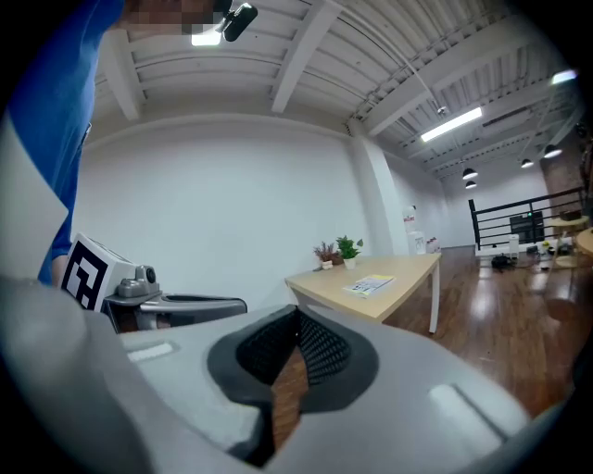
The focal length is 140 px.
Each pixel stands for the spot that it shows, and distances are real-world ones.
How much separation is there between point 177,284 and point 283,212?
3.969 feet

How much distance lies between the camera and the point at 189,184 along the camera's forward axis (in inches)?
42.42

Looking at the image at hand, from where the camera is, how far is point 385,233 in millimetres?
1802

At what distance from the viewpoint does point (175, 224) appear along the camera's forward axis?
0.999m

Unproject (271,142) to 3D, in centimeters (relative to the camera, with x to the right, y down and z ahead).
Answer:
(-32.8, -112.9, 146.9)

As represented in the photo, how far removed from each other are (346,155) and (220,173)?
1.849m

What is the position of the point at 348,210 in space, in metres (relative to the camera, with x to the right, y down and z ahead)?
(0.683, -0.347, 1.810)

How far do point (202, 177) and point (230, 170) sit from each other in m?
0.281

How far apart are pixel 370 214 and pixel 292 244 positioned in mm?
1345

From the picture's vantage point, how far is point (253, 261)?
1.251 m

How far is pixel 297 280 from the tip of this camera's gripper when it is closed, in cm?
107.7

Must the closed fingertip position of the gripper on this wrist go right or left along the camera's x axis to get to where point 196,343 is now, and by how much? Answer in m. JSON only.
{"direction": "left", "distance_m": 0.040}

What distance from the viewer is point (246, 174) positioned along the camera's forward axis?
131.2 centimetres

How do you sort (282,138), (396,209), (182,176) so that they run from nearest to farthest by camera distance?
(182,176), (282,138), (396,209)

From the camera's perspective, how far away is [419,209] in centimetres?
283.6

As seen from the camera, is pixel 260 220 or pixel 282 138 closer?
pixel 260 220

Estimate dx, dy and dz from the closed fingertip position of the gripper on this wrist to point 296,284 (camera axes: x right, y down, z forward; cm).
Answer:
(-1.2, 33.0, 95.9)

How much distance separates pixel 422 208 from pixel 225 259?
4394 mm

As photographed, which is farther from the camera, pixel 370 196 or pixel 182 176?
pixel 370 196

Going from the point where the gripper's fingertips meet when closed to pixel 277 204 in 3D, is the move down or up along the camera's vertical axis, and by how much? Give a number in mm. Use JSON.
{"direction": "up", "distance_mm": 386}

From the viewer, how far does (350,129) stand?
6.399 ft

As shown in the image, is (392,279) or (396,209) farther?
(396,209)

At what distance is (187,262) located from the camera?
1013 mm

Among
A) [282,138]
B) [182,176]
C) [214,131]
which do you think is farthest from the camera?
[282,138]

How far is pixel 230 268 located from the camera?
3.807 ft

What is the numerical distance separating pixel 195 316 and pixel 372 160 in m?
2.442

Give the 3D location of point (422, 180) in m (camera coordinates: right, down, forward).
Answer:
(3.786, -1.696, 3.275)
